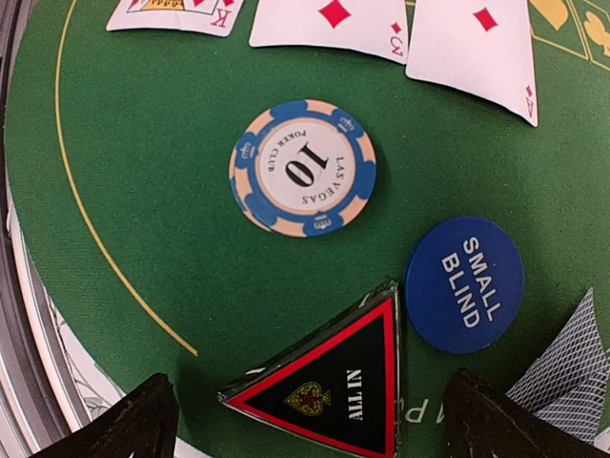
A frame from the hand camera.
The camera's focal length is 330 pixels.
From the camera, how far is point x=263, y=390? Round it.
Roughly 9 cm.

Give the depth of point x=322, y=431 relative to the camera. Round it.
Roughly 9 cm.

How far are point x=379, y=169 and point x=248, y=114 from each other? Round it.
Roughly 5 cm.

